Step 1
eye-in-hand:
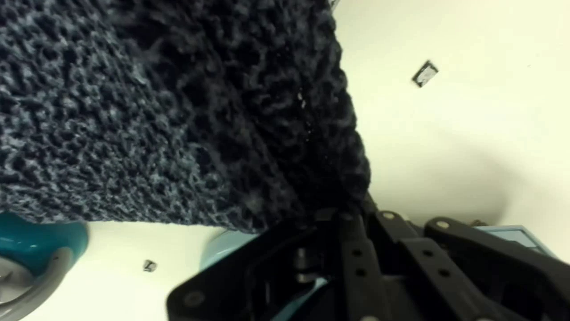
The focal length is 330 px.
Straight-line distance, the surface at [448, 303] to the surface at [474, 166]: 40.6 cm.
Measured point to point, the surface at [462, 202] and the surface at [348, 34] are 29.3 cm apart.
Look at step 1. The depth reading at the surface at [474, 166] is 42.4 cm.
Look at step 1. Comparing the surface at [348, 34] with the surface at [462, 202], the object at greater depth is the surface at [462, 202].
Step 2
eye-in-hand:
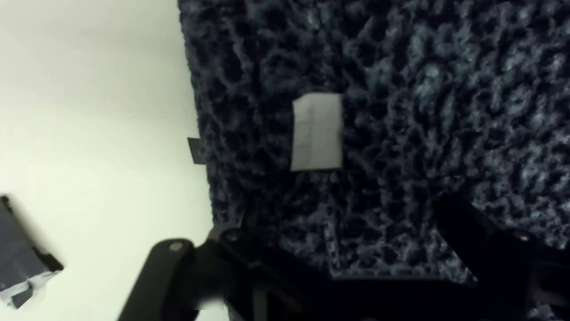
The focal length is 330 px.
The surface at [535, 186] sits 16.2 cm from the camera.
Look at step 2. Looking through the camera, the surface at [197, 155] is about 21.5 cm away.
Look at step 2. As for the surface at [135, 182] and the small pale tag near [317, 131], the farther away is the surface at [135, 182].
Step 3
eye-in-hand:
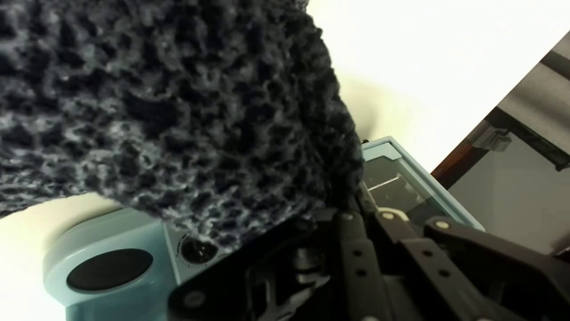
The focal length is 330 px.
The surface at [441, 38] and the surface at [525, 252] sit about 36.3 cm from each other.
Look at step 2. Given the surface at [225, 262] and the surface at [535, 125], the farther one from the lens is the surface at [535, 125].
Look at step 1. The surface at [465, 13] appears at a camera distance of 31.8 cm.
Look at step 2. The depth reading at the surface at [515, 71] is 14.2 cm.
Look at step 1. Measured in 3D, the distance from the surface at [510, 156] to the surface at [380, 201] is 17.6 cm.
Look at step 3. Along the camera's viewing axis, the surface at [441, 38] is 39.9 cm out.
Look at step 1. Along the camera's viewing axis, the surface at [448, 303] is 7.6 cm out.
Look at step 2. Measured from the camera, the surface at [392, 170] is 14.8 cm away.
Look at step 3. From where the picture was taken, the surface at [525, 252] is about 10.4 cm away.
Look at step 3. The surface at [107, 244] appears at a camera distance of 33.2 cm.
